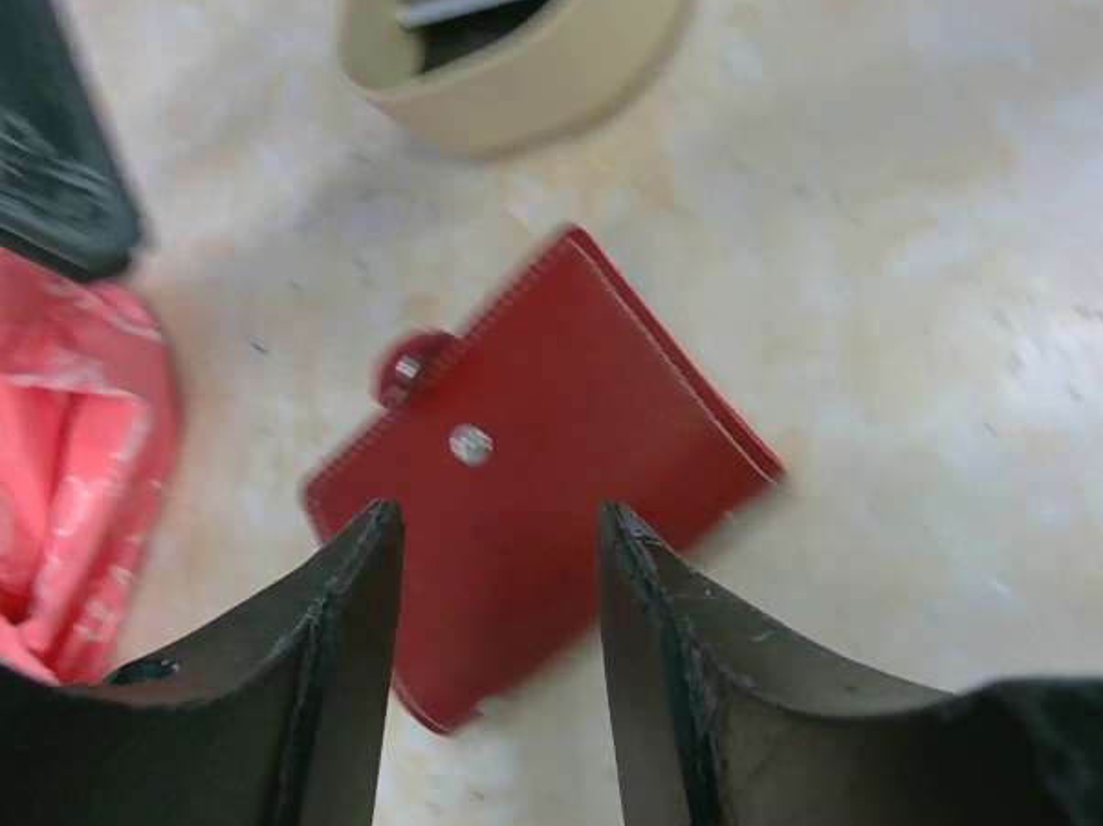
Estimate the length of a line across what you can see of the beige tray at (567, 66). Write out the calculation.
True span ≈ 9.3 cm
Edge pixels: (343, 68), (655, 68)
Span in pixels = 655 - 343 = 312 px
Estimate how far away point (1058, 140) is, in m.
0.16
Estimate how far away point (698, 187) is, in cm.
20.4
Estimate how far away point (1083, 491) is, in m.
0.14
